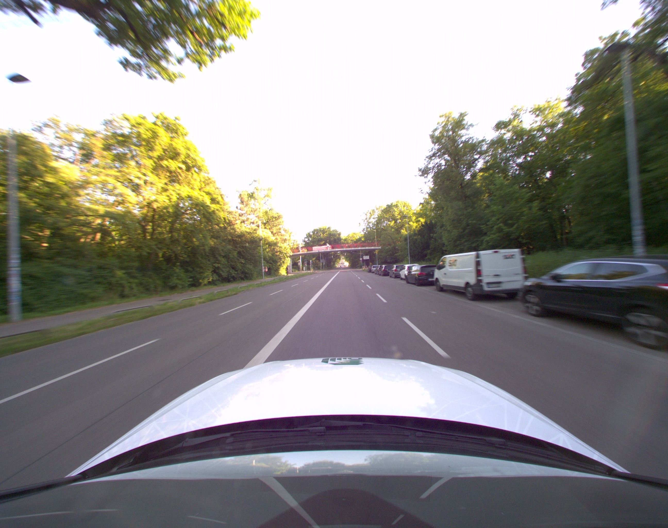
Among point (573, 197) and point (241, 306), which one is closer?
point (241, 306)

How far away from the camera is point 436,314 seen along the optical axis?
7.41 m

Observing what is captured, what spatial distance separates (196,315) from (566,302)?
11.0 metres

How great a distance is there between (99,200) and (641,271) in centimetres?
2336

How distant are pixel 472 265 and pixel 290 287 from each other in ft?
45.0

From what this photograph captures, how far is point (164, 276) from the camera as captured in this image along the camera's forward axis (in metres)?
18.5

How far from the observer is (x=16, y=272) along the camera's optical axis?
346 inches

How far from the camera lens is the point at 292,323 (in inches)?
265

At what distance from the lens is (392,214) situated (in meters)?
72.3

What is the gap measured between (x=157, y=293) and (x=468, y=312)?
62.2 feet

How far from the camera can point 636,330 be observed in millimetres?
4468

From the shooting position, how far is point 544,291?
647 centimetres

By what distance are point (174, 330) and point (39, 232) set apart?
1100 centimetres

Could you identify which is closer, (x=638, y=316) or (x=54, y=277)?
(x=638, y=316)

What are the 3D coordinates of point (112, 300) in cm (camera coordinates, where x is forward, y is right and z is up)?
(1265, -1147, -191)

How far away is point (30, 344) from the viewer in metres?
5.90

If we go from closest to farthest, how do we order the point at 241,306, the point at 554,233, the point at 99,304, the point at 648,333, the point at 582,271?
the point at 648,333 < the point at 582,271 < the point at 241,306 < the point at 99,304 < the point at 554,233

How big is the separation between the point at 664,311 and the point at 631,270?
2.92ft

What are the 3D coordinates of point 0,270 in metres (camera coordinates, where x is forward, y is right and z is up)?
(9.44, -12.77, -0.29)

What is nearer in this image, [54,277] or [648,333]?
[648,333]

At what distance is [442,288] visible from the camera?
13.4 m

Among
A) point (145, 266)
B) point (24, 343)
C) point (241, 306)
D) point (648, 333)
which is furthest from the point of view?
point (145, 266)

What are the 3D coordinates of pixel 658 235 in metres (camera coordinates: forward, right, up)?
(14.89, 19.06, 1.57)
